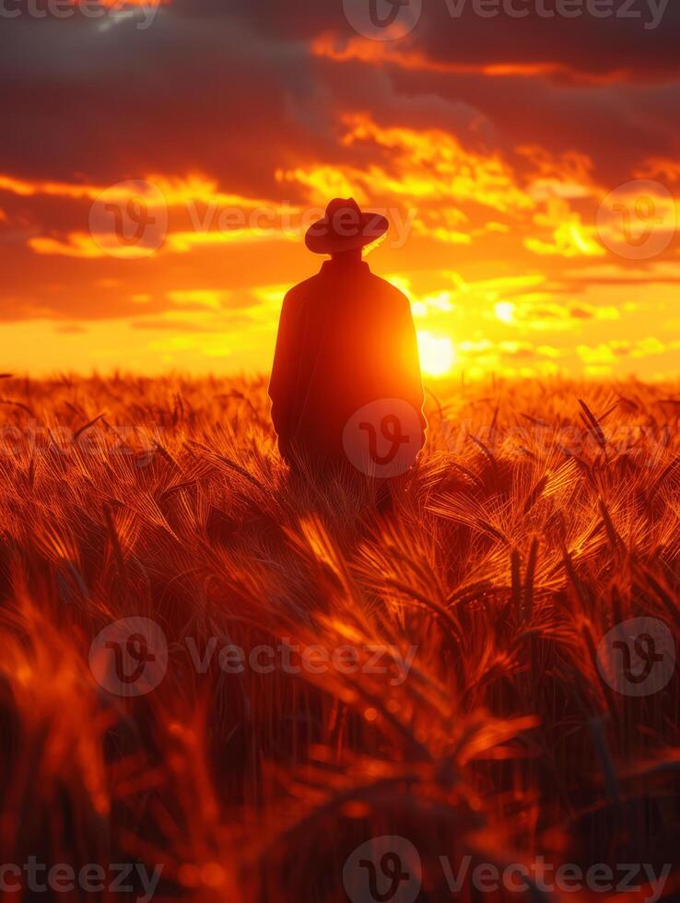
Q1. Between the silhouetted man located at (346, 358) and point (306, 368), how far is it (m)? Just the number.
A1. 0.17

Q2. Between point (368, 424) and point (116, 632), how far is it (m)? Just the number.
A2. 1.88

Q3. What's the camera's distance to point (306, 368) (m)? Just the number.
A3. 4.90

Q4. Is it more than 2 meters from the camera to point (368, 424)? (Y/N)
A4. Y.

